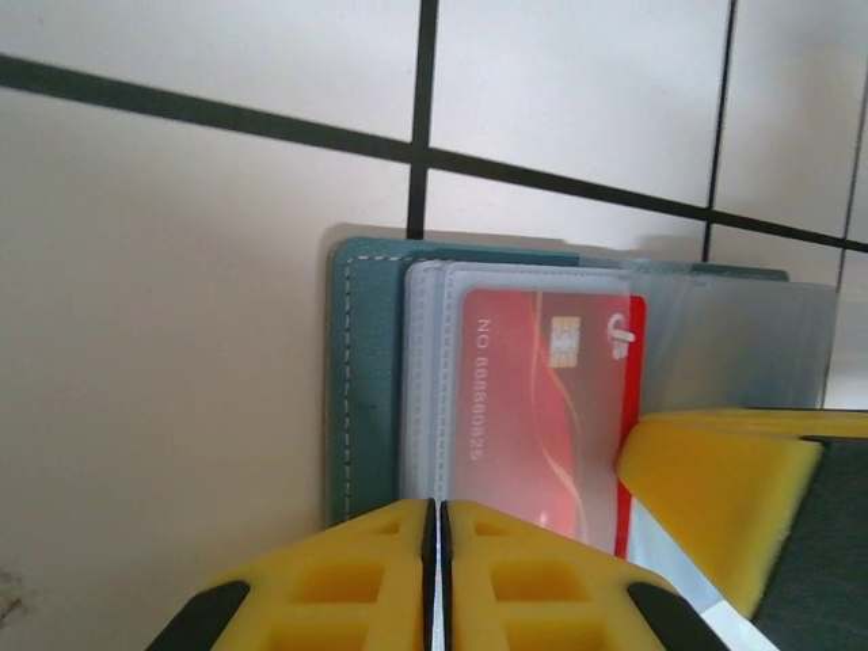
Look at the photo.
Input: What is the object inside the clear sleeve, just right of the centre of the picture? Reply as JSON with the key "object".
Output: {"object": "red chip card"}
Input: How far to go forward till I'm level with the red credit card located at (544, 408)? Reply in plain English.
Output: In the gripper's forward direction, the gap from the tips to the red credit card located at (544, 408) measures 22 mm.
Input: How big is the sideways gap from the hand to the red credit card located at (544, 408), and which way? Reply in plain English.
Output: The lateral offset of the red credit card located at (544, 408) from the gripper fingertips is 22 mm right.
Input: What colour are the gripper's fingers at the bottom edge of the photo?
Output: Yellow and black
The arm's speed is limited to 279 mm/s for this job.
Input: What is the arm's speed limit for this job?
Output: 279 mm/s
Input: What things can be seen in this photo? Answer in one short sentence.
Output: A teal card holder with clear sleeves and a red chip card lies on a white tiled floor, with yellow and black gripper fingers at the bottom and another yellow and black object at the right.
